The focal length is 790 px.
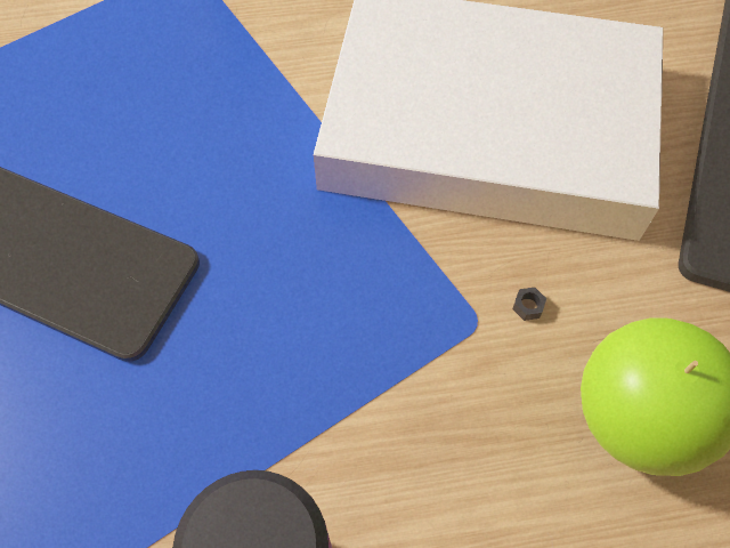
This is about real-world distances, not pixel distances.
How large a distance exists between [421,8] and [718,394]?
0.964 feet

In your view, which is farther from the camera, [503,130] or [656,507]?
[503,130]

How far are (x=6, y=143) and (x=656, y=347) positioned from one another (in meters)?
0.405

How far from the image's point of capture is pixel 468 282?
46.0cm

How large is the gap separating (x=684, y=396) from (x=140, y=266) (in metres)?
0.295

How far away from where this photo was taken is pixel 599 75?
48.0 cm

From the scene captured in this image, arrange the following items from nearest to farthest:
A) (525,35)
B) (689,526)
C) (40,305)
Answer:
(689,526)
(40,305)
(525,35)

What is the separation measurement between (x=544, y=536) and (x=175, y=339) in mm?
222

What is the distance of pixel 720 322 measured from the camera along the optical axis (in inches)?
17.64

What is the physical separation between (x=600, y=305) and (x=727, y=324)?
7.1cm

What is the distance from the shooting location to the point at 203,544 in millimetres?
266

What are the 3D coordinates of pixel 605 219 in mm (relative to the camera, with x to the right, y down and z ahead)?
(138, -31, 457)

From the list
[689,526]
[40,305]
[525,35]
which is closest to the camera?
[689,526]

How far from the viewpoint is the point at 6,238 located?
46.3cm

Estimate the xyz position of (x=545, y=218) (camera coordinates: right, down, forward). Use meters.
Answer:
(0.106, -0.033, 0.468)

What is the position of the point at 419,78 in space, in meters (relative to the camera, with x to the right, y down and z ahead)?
(0.033, -0.118, 0.479)

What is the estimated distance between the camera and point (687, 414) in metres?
0.355

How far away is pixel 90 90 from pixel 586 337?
351 millimetres

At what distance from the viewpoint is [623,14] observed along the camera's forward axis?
0.554m

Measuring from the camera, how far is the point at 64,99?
520mm

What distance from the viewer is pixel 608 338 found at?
39.3 centimetres

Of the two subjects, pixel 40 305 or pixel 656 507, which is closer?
pixel 656 507

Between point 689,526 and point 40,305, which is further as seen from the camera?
point 40,305
